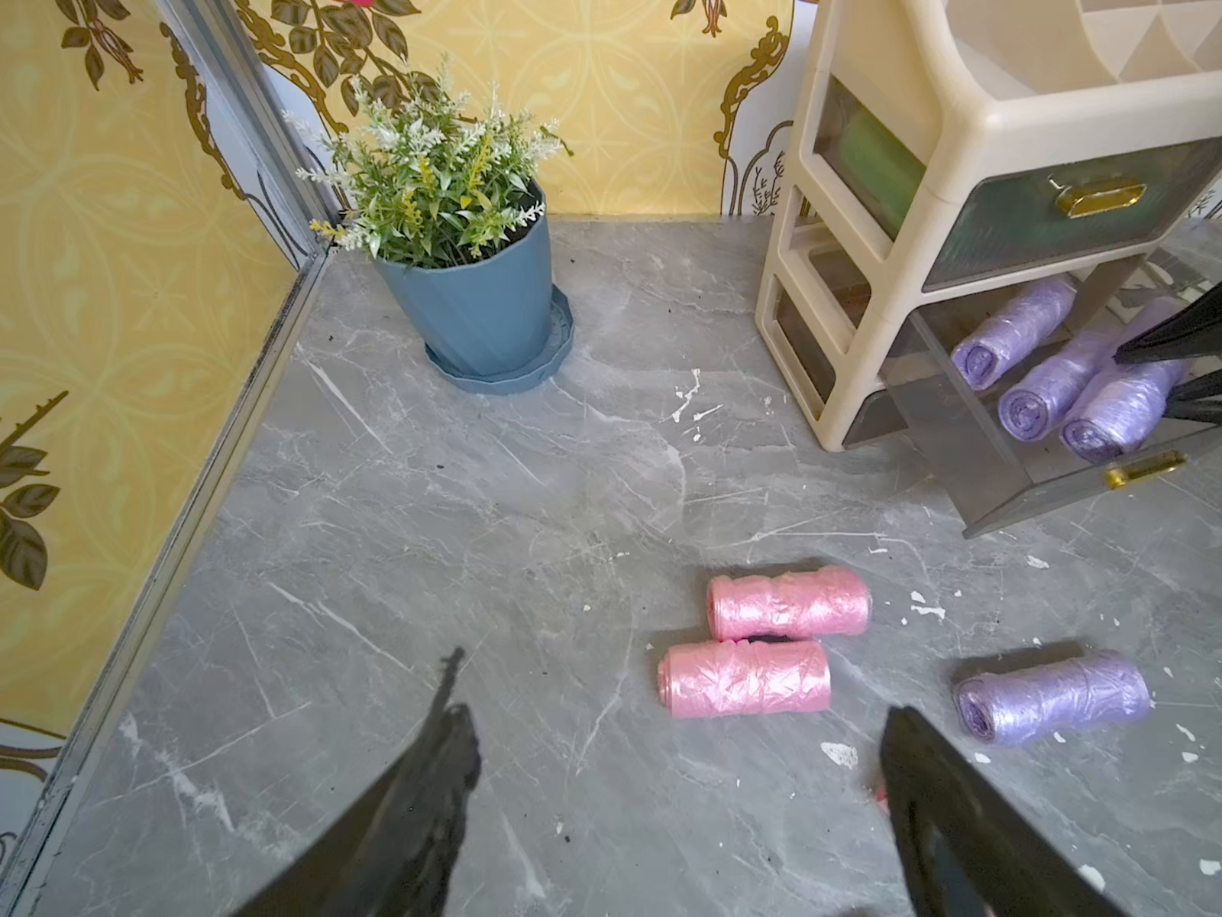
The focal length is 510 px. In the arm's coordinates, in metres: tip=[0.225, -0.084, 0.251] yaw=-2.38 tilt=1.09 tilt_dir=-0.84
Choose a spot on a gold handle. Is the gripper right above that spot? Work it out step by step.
Gold handle: pixel (1093, 199)
Going straight down, the gripper lands at: (648, 802)
Gap right in the picture ~ 0.226 m
Gap up in the picture ~ 0.241 m
Picture right, in the arm's axes = (cos(yaw), sin(yaw)) = (cos(-2.38), sin(-2.38)) = (-0.724, -0.690)
Picture up, in the arm's axes = (-sin(yaw), cos(yaw)) = (0.690, -0.724)
Move = gap right * picture right + gap up * picture up = 0.226 * (-0.724, -0.690) + 0.241 * (0.690, -0.724) = (0.003, -0.330) m
Goal = tip + move = (0.225, -0.084) + (0.003, -0.330) = (0.228, -0.414) m
Distance to move = sqrt(0.003**2 + (-0.330)**2) = 0.330 m
Lined up (within 0.02 m)? 0.330 >= 0.02, so no
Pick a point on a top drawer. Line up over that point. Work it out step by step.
Top drawer: pixel (1047, 215)
Going straight down, the gripper lands at: (648, 802)
Gap right in the picture ~ 0.209 m
Gap up in the picture ~ 0.243 m
Picture right, in the arm's axes = (cos(yaw), sin(yaw)) = (cos(-2.38), sin(-2.38)) = (-0.724, -0.690)
Picture up, in the arm's axes = (-sin(yaw), cos(yaw)) = (0.690, -0.724)
Move = gap right * picture right + gap up * picture up = 0.209 * (-0.724, -0.690) + 0.243 * (0.690, -0.724) = (0.016, -0.320) m
Goal = tip + move = (0.225, -0.084) + (0.016, -0.320) = (0.241, -0.404) m
Distance to move = sqrt(0.016**2 + (-0.320)**2) = 0.320 m
Lined up already (within 0.02 m)? 0.320 >= 0.02, so no
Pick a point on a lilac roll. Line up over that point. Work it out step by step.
Lilac roll: pixel (1012, 332)
Going straight down, the gripper lands at: (648, 802)
Gap right in the picture ~ 0.228 m
Gap up in the picture ~ 0.232 m
Picture right, in the arm's axes = (cos(yaw), sin(yaw)) = (cos(-2.38), sin(-2.38)) = (-0.724, -0.690)
Picture up, in the arm's axes = (-sin(yaw), cos(yaw)) = (0.690, -0.724)
Move = gap right * picture right + gap up * picture up = 0.228 * (-0.724, -0.690) + 0.232 * (0.690, -0.724) = (-0.005, -0.325) m
Goal = tip + move = (0.225, -0.084) + (-0.005, -0.325) = (0.220, -0.409) m
Distance to move = sqrt((-0.005)**2 + (-0.325)**2) = 0.325 m
Lined up already (within 0.02 m)? 0.325 >= 0.02, so no
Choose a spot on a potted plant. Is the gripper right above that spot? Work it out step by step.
Potted plant: pixel (431, 170)
Going straight down, the gripper lands at: (648, 802)
Gap right in the picture ~ -0.145 m
Gap up in the picture ~ 0.304 m
Picture right, in the arm's axes = (cos(yaw), sin(yaw)) = (cos(-2.38), sin(-2.38)) = (-0.724, -0.690)
Picture up, in the arm's axes = (-sin(yaw), cos(yaw)) = (0.690, -0.724)
Move = gap right * picture right + gap up * picture up = -0.145 * (-0.724, -0.690) + 0.304 * (0.690, -0.724) = (0.315, -0.120) m
Goal = tip + move = (0.225, -0.084) + (0.315, -0.120) = (0.540, -0.204) m
Distance to move = sqrt(0.315**2 + (-0.120)**2) = 0.337 m
Lined up (within 0.02 m)? 0.337 >= 0.02, so no
